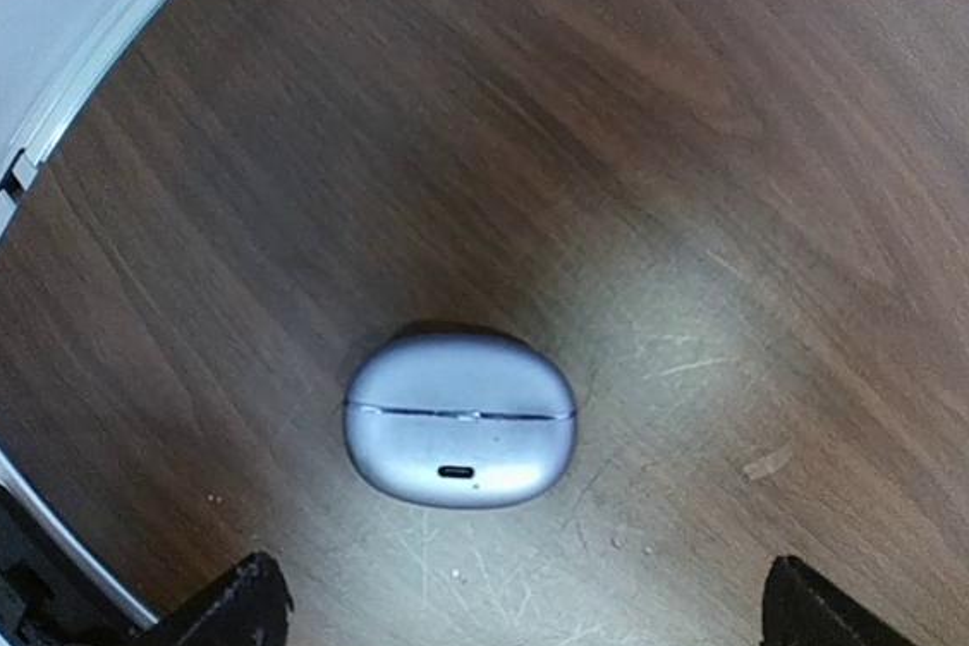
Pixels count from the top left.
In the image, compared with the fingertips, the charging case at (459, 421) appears higher.
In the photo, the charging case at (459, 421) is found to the left of the gripper.
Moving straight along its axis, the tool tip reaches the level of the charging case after 5.5 cm.
